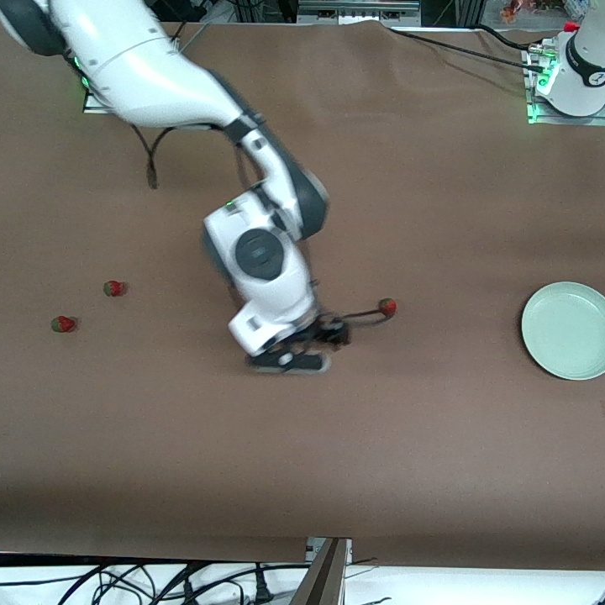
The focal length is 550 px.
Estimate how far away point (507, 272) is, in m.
1.13
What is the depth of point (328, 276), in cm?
112.8
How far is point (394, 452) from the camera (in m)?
1.01
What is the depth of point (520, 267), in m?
1.13
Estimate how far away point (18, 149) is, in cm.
122.8
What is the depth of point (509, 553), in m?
0.96
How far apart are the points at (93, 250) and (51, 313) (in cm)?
15.2
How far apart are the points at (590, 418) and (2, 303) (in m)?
1.18
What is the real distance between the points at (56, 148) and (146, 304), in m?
0.45
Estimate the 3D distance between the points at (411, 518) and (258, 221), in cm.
60.2
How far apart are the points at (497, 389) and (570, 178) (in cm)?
50.4
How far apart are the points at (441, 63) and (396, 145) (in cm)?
25.5
